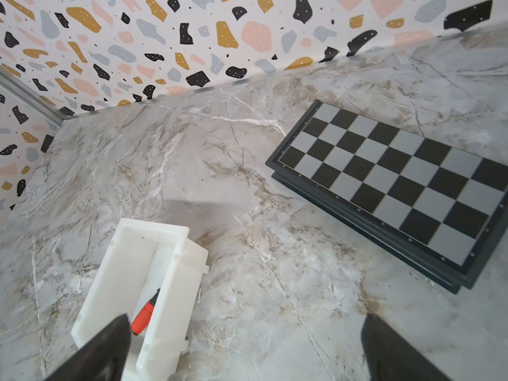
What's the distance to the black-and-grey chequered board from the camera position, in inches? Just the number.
9.8
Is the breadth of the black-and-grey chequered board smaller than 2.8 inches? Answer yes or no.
No
